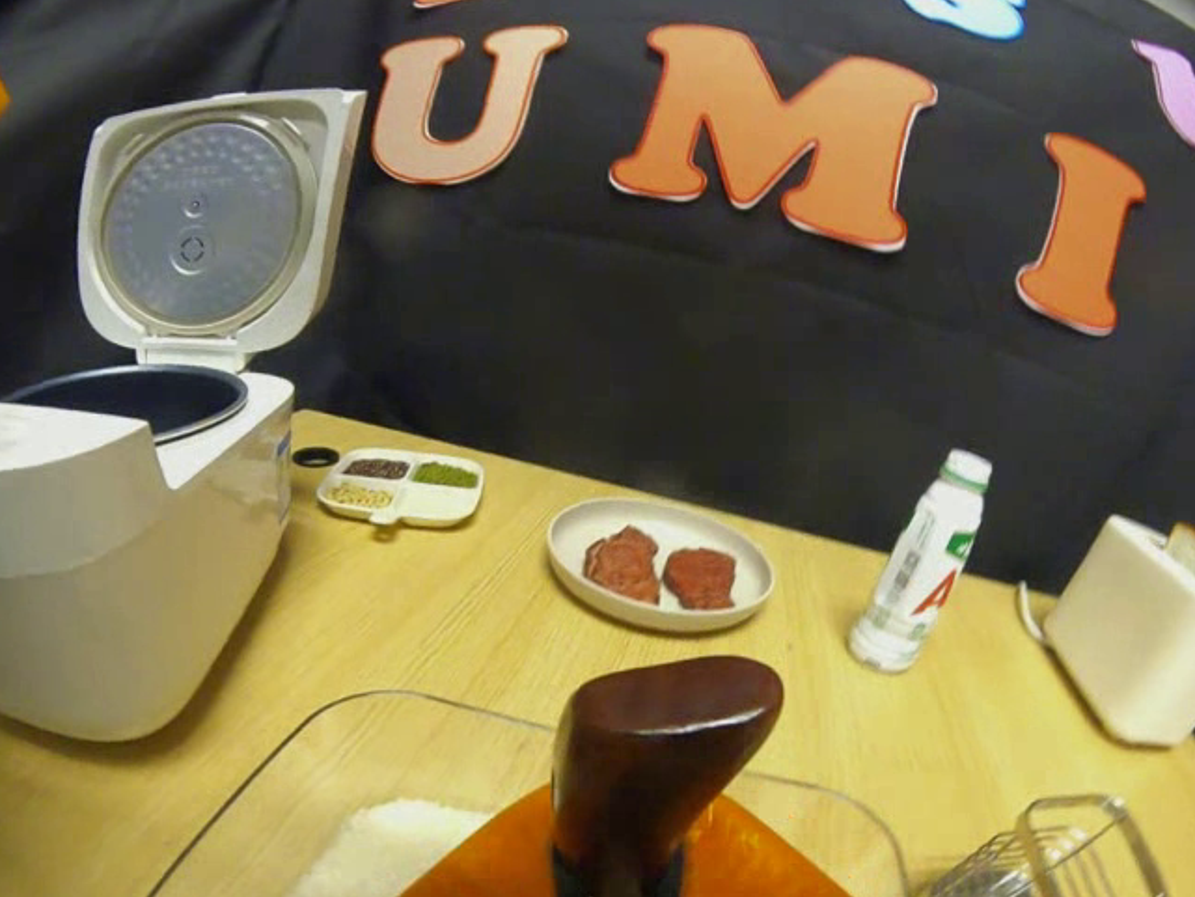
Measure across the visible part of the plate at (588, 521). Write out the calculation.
Real span ≈ 22.5 cm
Opposite edges: (547, 528), (764, 601)
Span in the image = sqrt((764 - 547)^2 + (601 - 528)^2) = 229 px
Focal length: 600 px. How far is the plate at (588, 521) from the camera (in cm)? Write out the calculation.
Depth = focal length * real span / span in the image = 600 * 22.5 / 229 = 59.0 cm
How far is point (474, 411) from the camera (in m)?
0.89
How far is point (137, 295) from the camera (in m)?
0.36
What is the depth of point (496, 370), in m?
0.85
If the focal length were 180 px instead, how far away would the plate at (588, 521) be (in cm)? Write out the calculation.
Depth = focal length * real span / span in the image = 180 * 22.5 / 229 = 17.7 cm
